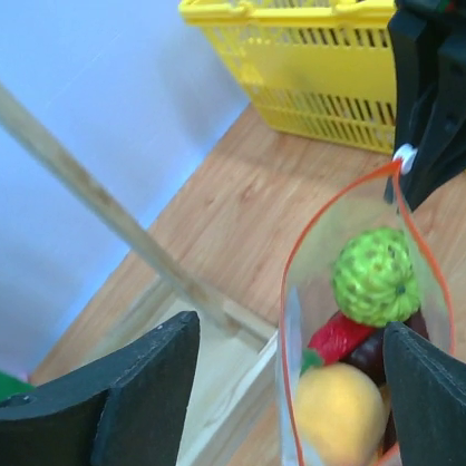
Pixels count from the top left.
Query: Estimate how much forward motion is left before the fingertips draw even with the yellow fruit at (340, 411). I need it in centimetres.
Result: 4.8 cm
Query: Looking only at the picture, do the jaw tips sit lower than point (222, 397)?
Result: nope
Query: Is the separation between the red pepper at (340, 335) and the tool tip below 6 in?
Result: nope
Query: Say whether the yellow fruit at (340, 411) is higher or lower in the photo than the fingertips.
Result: lower
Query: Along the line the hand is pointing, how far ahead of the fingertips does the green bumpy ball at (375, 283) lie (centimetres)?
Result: 10.8 cm
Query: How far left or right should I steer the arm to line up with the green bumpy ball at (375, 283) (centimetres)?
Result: right 5.7 cm
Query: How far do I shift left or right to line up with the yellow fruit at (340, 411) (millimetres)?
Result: right 37 mm
